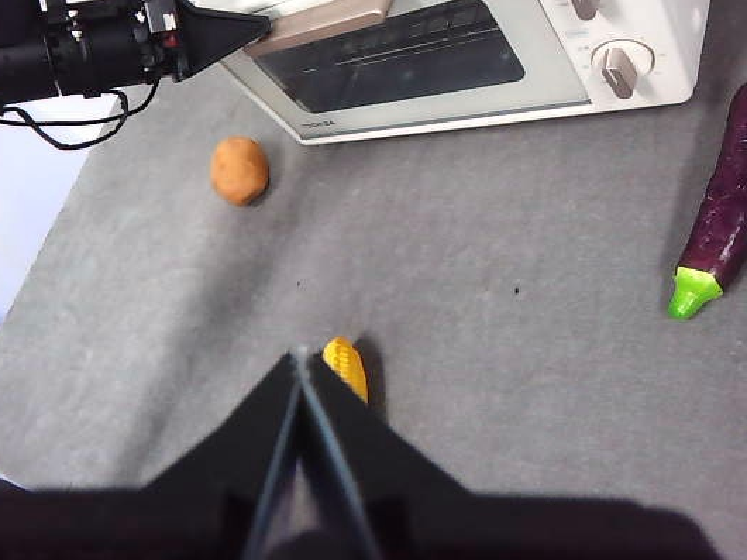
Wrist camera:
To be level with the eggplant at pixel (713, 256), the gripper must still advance 22.9 cm.
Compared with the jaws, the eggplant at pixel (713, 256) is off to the right.
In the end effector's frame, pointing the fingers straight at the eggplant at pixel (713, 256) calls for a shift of 23.8 cm right and 6.9 cm down.
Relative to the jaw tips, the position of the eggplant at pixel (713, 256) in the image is higher.
